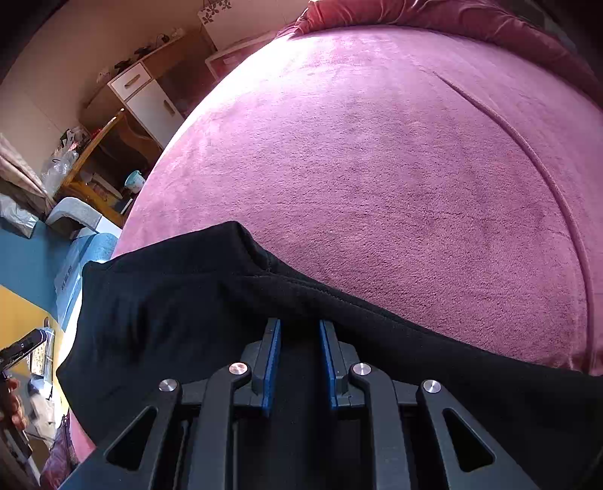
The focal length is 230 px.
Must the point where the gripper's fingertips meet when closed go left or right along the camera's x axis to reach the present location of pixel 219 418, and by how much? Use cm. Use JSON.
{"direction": "left", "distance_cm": 2.6}

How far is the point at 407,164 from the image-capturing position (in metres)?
0.16

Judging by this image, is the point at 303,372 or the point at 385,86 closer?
the point at 303,372

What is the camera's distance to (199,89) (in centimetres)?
132.9

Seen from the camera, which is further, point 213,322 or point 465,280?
point 213,322

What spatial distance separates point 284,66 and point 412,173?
40.6 centimetres

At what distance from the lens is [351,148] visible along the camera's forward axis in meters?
0.19

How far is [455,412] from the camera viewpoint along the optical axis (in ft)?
0.18

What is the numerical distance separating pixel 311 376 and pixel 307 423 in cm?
3.2

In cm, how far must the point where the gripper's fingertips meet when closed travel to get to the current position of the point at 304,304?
1.6

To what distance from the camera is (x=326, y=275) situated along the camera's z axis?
147 millimetres

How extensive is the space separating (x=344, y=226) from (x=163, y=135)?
1.43m

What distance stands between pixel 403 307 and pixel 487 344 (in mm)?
62

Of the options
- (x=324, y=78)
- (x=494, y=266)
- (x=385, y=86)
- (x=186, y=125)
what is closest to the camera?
(x=494, y=266)

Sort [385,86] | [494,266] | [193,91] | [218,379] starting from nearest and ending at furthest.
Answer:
[218,379], [494,266], [385,86], [193,91]

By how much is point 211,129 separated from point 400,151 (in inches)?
11.35

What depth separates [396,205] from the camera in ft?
0.50

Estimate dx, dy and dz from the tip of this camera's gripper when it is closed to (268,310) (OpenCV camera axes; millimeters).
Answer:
(-20, -6, 16)

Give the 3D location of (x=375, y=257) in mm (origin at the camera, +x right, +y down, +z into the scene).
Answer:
(48, -3, 141)

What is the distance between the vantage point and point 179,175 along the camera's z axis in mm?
277

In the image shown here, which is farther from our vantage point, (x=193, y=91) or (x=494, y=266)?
(x=193, y=91)

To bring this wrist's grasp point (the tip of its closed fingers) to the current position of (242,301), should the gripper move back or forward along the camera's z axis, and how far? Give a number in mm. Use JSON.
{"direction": "forward", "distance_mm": 25}

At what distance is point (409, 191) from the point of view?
15.2cm

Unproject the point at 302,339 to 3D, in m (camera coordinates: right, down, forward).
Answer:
(0.002, 0.047, 0.137)

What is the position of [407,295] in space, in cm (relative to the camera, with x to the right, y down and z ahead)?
(6.4, 1.9, 12.6)

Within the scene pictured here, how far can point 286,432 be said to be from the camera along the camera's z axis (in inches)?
4.57

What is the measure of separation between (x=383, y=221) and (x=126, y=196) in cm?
137.0
